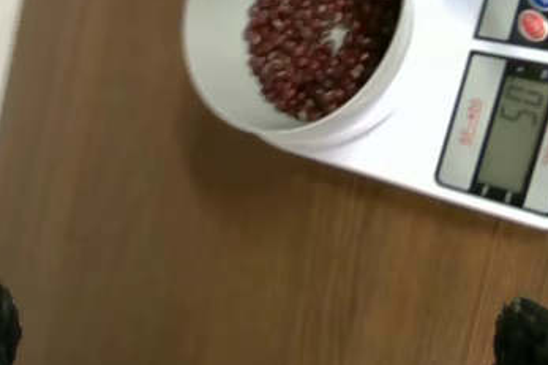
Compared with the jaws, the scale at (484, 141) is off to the right.
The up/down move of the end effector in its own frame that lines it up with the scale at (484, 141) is 36 millimetres down.
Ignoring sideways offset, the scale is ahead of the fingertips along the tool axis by 148 millimetres.
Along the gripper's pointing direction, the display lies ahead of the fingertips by 150 millimetres.
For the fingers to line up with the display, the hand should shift 120 millimetres to the right.
